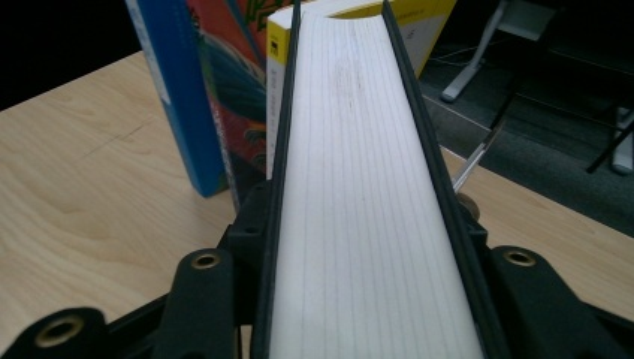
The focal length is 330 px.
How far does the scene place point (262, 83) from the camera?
232mm

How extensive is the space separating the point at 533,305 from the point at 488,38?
1950 millimetres

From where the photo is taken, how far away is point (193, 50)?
0.24m

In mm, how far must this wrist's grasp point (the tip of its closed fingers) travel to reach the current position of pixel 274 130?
117

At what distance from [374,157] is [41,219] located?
15.30 inches

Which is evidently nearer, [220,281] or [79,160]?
[220,281]

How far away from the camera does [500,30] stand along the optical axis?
1777mm

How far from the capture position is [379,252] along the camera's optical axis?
6.8cm

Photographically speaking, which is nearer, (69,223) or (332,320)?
(332,320)

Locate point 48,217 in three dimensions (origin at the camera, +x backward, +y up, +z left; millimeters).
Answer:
(-332, -39, 276)

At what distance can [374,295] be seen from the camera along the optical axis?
0.06m

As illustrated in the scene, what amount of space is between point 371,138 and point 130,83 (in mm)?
512

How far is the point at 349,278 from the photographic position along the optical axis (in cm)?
6.4

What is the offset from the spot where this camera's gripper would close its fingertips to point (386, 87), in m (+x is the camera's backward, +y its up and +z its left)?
(0.011, 0.035, -0.013)

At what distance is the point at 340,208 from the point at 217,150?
272mm

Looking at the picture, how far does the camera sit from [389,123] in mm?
92

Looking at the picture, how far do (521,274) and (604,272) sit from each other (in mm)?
387

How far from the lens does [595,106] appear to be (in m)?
1.70

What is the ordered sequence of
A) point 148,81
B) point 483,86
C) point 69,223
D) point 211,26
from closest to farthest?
point 211,26 < point 69,223 < point 148,81 < point 483,86

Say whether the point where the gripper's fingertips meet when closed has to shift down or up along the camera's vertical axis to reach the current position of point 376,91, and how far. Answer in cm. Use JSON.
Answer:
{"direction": "up", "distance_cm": 3.3}

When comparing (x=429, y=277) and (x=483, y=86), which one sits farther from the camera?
(x=483, y=86)

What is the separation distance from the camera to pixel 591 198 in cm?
129.7

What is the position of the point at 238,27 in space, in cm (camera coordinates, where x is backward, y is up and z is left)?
(-19.6, 9.2, 4.7)

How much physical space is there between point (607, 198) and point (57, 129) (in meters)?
1.75

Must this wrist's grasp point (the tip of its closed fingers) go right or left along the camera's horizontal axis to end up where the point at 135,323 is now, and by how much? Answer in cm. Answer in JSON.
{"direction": "left", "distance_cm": 4.4}

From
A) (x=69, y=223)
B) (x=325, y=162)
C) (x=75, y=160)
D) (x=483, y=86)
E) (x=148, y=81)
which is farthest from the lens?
(x=483, y=86)

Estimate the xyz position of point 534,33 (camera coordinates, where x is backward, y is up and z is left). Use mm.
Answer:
(-1538, 696, -1040)
